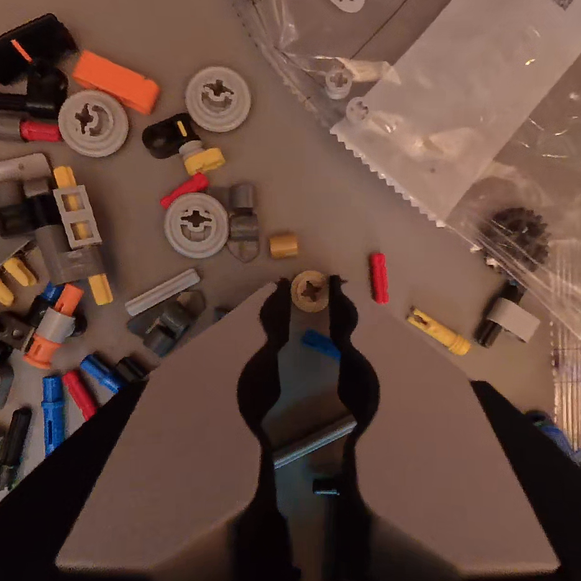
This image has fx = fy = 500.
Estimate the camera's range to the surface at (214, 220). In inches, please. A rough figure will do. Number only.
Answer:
6
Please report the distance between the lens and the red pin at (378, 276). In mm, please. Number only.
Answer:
155
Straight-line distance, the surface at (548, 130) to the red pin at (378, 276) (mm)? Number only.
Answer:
71
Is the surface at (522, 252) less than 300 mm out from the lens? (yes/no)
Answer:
Yes
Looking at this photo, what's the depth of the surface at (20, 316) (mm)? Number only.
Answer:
153
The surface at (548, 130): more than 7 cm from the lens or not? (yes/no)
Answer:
Yes
